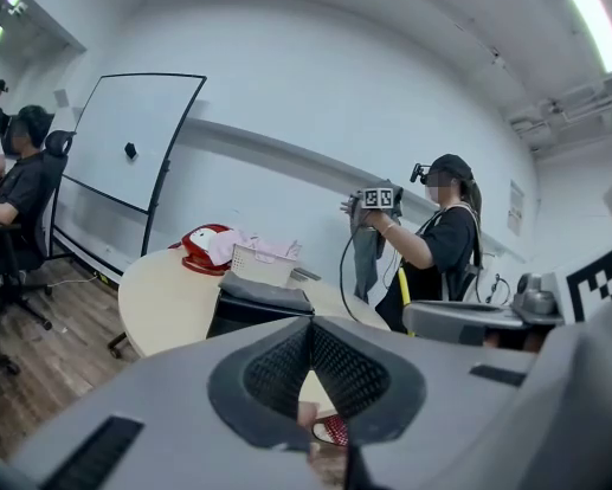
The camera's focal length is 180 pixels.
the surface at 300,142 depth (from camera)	37.9 in
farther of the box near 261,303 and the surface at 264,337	The box near 261,303
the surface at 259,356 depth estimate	2.6 in
